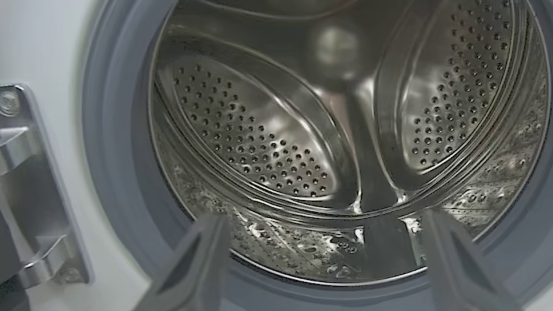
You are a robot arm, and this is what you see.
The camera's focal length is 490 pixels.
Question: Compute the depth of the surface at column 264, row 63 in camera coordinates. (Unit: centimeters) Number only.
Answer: 67.3

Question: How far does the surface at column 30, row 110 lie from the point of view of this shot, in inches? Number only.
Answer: 12.3

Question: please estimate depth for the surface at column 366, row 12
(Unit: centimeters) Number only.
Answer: 63.6

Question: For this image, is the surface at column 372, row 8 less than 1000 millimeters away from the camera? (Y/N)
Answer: Y.

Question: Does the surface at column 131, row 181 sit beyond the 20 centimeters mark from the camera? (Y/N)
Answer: Y.

